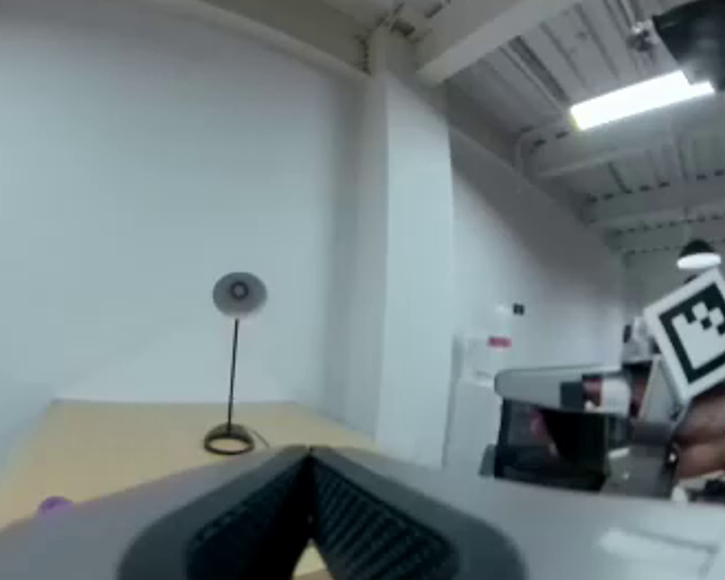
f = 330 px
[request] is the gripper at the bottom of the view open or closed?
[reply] it looks closed, or very nearly so, with the fingertips meeting.
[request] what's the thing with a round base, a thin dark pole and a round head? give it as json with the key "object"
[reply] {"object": "desk lamp"}
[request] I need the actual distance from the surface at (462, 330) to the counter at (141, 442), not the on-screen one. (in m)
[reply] 1.88
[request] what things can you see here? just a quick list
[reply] desk lamp, wooden table, white pillar, ceiling light, black and white marker, gripper fingers
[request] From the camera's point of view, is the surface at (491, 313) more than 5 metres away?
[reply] no
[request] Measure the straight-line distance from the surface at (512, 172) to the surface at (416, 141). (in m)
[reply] 1.48
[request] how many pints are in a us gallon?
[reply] 8 pints
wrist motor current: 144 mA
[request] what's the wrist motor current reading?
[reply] 144 mA
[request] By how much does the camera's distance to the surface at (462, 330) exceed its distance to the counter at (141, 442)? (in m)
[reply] 1.45
